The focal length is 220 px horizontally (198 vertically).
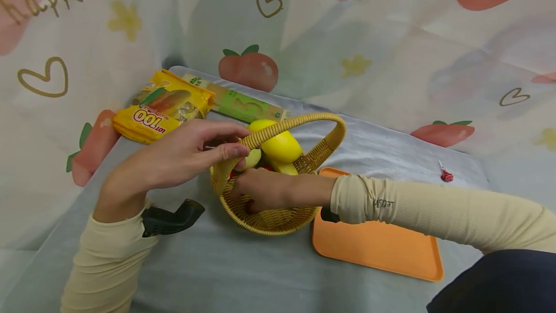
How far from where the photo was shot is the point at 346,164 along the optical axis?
0.563 meters

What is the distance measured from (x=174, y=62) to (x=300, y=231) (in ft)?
1.897

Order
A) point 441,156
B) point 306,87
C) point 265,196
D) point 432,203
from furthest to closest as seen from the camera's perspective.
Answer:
1. point 441,156
2. point 306,87
3. point 265,196
4. point 432,203

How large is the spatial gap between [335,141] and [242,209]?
0.224m

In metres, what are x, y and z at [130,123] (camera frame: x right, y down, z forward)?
(-0.281, -0.069, 0.405)

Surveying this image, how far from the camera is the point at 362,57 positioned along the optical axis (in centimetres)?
49.0

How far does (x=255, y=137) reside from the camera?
0.795 ft

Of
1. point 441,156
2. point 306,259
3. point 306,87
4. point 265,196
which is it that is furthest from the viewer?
point 441,156

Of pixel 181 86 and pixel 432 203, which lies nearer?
pixel 432 203

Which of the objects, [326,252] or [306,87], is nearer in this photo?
[326,252]

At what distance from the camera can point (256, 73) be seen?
574 millimetres

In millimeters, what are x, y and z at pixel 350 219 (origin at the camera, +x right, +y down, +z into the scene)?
(87, 84, 269)

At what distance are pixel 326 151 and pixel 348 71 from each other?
0.868ft

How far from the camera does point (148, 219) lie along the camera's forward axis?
0.738 feet

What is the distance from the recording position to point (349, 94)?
1.936 feet

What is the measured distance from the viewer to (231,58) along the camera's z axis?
1.747 ft

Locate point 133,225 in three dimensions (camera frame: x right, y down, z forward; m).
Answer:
(-0.146, 0.078, 0.215)

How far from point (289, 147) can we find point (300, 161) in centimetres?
5.5

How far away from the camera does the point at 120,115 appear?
1.317 feet

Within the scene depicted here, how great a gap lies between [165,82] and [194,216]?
32.9cm

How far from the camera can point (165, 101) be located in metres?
0.415

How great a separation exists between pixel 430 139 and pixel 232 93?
624 mm
